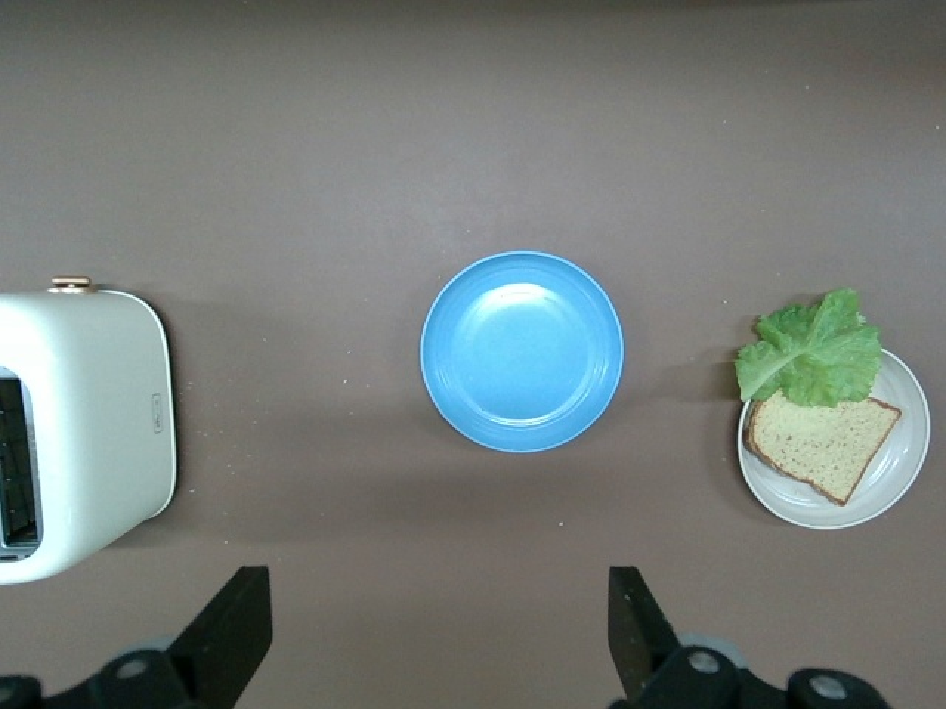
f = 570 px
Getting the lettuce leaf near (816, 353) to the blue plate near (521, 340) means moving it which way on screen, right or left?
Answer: Left
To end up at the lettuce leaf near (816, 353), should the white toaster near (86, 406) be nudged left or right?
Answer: Right
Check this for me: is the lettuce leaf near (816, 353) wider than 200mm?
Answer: No
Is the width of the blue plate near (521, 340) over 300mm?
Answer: No
